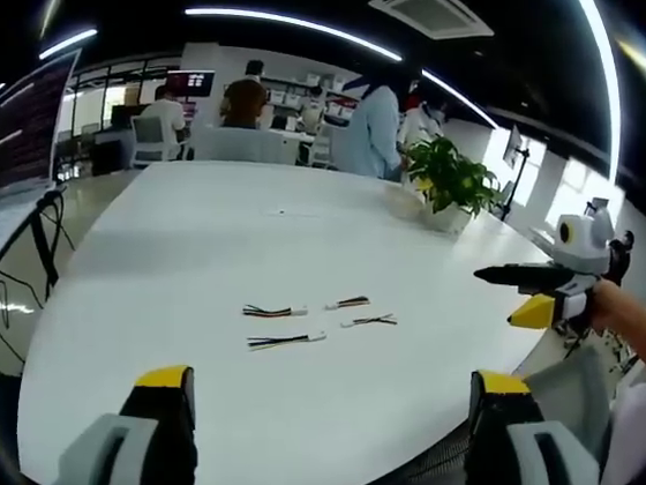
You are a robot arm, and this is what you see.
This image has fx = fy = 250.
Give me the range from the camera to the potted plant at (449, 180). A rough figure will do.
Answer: around 72 centimeters
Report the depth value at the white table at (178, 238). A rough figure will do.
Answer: around 42 centimeters
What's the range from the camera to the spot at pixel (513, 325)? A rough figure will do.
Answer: around 16 centimeters
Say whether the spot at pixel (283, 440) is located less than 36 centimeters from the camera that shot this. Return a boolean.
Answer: true
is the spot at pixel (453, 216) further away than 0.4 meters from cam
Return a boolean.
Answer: true
